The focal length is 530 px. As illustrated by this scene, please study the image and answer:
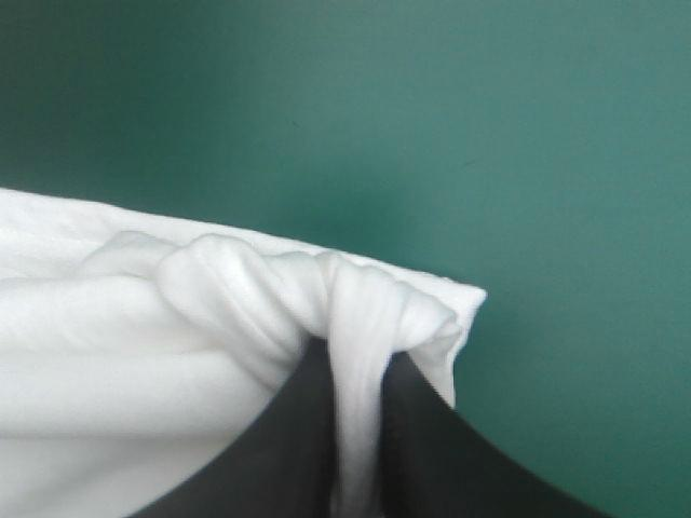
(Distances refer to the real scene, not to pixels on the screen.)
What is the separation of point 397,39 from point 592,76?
59mm

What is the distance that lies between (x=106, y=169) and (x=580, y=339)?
15.3 centimetres

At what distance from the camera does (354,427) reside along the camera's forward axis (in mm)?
99

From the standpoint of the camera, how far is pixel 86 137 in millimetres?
163

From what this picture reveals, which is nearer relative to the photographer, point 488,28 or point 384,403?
point 384,403

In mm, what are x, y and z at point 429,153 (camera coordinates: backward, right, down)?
(-162, 26, -24)

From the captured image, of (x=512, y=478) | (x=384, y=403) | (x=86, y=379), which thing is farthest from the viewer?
(x=86, y=379)

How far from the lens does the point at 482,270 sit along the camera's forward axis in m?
0.163

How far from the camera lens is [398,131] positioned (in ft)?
0.532

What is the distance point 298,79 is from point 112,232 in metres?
0.072

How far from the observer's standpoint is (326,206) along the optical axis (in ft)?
0.536

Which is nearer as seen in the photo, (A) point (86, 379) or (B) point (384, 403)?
(B) point (384, 403)

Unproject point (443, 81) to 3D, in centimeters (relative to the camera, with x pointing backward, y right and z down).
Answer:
(-16.2, 3.0, -4.6)

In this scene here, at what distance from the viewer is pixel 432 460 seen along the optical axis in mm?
72

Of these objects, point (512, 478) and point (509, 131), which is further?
point (509, 131)

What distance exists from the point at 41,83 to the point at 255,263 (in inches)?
3.83

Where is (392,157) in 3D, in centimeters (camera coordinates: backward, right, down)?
(-16.2, 1.5, -2.3)

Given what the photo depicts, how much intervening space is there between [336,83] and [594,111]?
0.255 feet

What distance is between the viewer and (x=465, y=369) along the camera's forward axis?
164 mm

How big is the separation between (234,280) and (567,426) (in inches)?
4.46

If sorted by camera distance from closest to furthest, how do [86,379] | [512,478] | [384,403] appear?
[512,478] < [384,403] < [86,379]

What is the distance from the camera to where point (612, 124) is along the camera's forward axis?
16.1cm

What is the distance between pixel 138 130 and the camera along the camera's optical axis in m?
0.163
